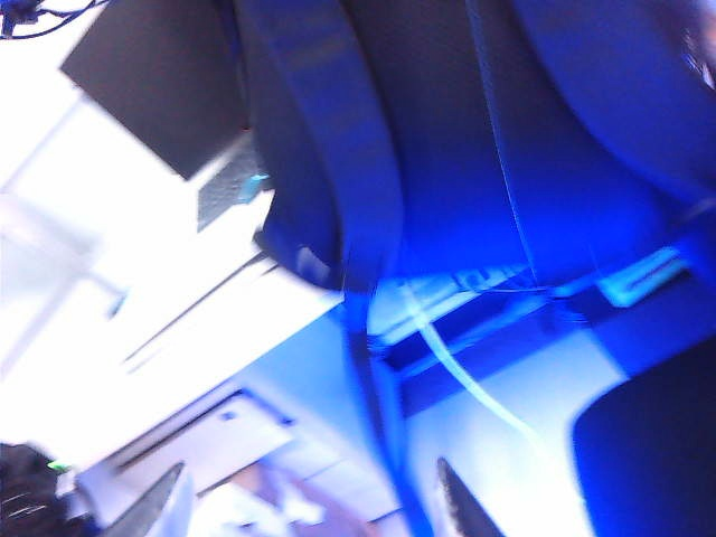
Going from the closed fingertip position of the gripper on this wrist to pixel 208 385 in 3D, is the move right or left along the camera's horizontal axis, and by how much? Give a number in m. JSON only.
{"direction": "left", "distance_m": 0.211}

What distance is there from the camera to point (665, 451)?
50.2 cm

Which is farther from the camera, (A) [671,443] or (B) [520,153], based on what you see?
(A) [671,443]

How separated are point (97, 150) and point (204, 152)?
0.358 m

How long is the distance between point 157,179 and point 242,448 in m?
0.677

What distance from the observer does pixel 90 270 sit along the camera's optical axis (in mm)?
1312

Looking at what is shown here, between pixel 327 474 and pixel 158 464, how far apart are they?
0.356 metres

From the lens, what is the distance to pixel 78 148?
1219 millimetres

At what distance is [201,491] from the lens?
1065 mm

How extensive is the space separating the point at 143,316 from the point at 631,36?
93.7 cm

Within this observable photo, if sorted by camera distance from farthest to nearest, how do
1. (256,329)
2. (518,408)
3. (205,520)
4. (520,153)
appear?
(518,408) → (205,520) → (256,329) → (520,153)

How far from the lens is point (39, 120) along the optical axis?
3.876ft

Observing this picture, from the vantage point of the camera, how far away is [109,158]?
123.2cm

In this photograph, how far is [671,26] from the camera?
1.073ft

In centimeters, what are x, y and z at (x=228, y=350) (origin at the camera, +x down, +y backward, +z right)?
(11.8, -71.9, -19.1)

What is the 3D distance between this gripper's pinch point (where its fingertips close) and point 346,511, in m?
1.215

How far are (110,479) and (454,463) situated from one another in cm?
77.8

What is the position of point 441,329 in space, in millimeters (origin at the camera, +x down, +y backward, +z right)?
(190, -1541, 233)

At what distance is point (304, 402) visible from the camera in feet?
3.615

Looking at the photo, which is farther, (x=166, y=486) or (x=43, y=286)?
(x=43, y=286)

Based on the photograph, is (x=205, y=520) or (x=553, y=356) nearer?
(x=205, y=520)

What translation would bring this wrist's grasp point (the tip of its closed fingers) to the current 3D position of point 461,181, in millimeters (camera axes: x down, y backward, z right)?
(-102, -293, 83)

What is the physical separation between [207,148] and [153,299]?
1.058 ft

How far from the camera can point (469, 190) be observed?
392 mm

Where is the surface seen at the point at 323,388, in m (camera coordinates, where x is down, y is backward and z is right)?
(0.286, -1.193, -0.095)

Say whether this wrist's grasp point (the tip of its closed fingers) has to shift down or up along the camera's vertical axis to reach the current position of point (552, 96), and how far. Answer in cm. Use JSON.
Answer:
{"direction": "up", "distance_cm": 15.6}

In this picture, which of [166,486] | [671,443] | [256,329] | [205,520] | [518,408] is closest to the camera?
[166,486]
